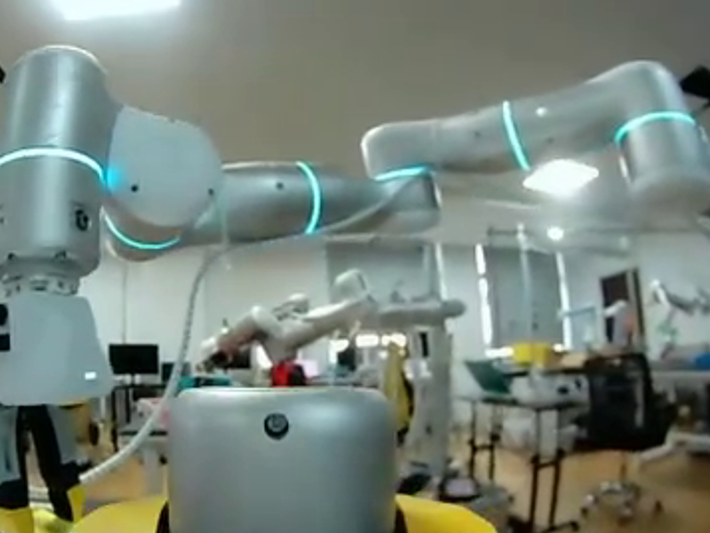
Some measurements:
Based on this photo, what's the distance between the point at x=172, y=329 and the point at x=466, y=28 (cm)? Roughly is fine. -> 442
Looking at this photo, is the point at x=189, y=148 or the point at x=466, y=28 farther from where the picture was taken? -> point at x=466, y=28
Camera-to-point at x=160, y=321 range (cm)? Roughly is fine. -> 468
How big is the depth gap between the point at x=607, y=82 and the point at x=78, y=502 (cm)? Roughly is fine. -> 19
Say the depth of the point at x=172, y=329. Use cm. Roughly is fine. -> 470
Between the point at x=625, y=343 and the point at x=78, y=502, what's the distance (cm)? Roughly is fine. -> 574
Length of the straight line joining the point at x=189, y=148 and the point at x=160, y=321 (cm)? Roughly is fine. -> 491
